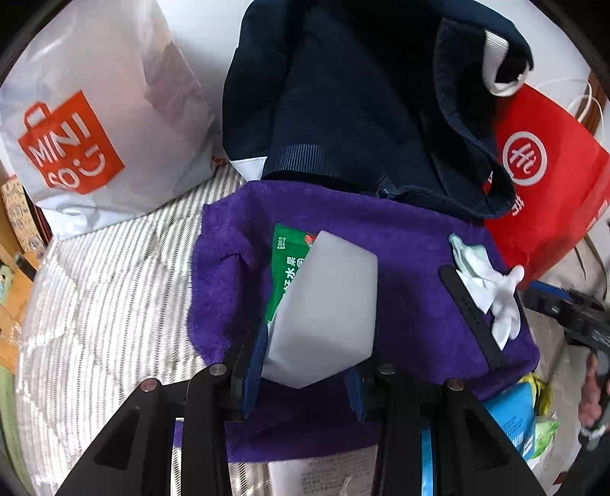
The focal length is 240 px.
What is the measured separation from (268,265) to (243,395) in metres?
0.13

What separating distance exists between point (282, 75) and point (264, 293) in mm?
230

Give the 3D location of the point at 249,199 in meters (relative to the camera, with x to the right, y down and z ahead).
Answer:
(-0.045, -0.057, 0.194)

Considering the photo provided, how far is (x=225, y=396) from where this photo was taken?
0.07 meters

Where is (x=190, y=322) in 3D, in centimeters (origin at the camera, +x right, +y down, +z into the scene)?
(-6.4, 3.3, 12.2)

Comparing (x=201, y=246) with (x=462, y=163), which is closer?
(x=201, y=246)

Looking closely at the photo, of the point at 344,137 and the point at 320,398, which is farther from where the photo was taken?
the point at 344,137

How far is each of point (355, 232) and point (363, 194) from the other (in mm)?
41

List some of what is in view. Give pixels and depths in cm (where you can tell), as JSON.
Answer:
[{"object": "green sachet", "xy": [288, 268], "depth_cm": 19.1}, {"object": "red paper bag", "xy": [548, 182]}, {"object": "purple towel", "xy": [411, 268], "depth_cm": 22.7}, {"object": "navy sweatshirt", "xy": [362, 114], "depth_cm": 22.6}, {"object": "black watch strap", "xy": [473, 316], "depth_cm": 20.3}, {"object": "white sponge block", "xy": [324, 316], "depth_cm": 8.1}]

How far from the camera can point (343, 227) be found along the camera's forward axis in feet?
0.76

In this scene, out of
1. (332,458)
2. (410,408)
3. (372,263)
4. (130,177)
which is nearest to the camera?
(410,408)

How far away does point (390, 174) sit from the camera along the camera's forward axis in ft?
0.79

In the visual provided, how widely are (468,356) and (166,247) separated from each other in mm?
318

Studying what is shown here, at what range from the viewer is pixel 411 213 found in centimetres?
23.4

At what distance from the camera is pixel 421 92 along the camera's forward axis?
20.2cm

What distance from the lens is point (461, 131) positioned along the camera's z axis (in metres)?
0.17

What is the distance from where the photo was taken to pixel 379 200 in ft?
0.74

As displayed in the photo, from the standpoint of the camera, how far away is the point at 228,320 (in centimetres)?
13.0
